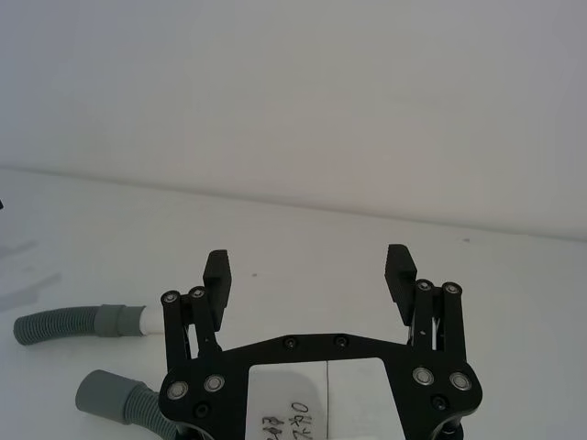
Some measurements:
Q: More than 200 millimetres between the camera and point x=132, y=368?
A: Yes.
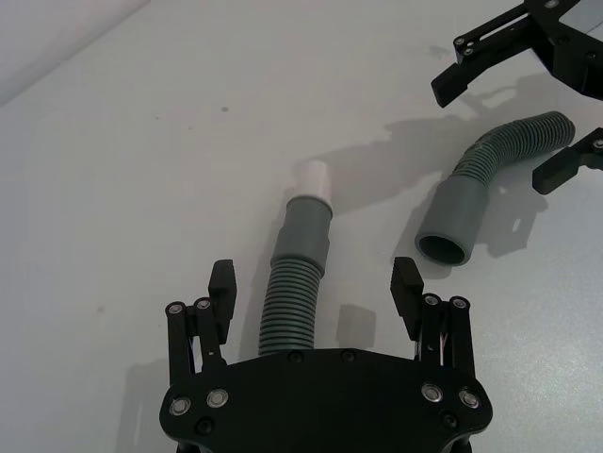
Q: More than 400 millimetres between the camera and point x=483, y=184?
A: No.
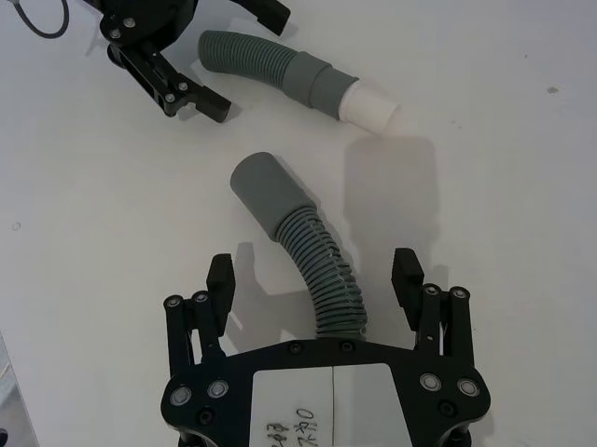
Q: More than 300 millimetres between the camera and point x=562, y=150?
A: No.
